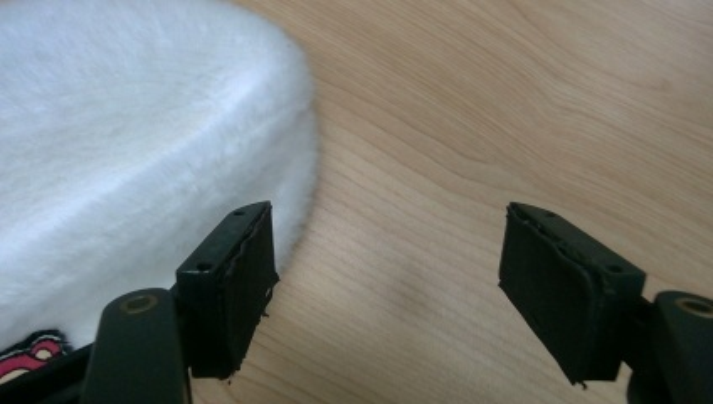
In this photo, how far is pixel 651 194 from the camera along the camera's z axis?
169 mm

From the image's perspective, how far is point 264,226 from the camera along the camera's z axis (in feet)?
0.296

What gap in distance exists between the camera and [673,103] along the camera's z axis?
0.185 meters

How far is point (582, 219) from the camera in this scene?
0.162 metres

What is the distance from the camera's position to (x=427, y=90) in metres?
0.174

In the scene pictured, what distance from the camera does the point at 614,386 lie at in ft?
0.423

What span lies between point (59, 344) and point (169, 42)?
12.5 cm

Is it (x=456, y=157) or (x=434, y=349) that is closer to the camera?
(x=434, y=349)

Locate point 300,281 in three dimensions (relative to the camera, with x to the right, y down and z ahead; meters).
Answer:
(-0.022, 0.031, 0.142)

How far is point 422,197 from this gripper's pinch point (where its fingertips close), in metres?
0.050

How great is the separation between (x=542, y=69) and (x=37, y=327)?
237mm

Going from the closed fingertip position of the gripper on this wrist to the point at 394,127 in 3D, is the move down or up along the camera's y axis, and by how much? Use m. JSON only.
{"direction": "up", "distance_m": 0.040}

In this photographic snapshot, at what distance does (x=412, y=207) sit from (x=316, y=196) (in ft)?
0.134

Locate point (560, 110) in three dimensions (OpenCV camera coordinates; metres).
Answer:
(0.100, -0.045, 0.178)

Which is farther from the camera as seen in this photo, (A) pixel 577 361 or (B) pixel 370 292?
(B) pixel 370 292

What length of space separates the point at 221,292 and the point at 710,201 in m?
0.218

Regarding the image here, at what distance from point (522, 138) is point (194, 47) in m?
0.155

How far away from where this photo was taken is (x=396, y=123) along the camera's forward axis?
0.549ft

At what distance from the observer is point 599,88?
0.184 metres

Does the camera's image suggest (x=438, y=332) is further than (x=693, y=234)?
No

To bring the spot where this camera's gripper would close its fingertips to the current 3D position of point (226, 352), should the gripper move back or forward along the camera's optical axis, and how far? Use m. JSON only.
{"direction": "back", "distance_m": 0.045}

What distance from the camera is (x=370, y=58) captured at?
6.95 inches

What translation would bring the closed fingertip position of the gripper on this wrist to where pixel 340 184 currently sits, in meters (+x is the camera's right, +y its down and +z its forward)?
(-0.015, -0.014, 0.044)

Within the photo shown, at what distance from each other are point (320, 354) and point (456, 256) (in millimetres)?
66

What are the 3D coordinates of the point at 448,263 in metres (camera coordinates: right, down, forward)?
(0.038, 0.025, 0.150)

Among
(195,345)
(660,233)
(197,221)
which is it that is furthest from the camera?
(660,233)

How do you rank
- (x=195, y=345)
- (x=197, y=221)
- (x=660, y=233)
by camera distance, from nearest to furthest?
(x=195, y=345) → (x=197, y=221) → (x=660, y=233)
